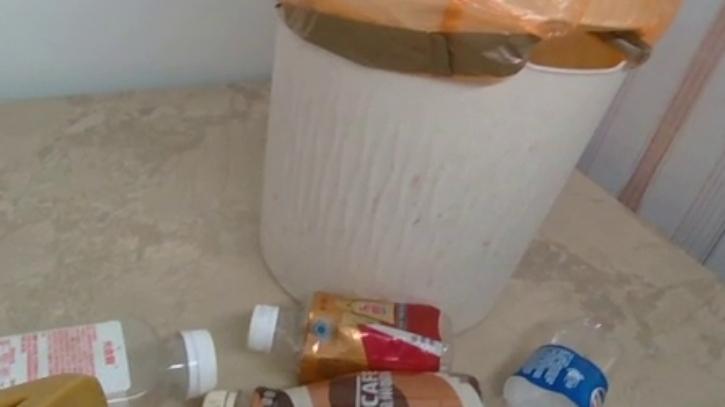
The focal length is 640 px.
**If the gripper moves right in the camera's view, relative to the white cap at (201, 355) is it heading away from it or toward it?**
Away from it

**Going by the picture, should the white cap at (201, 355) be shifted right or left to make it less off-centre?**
Right

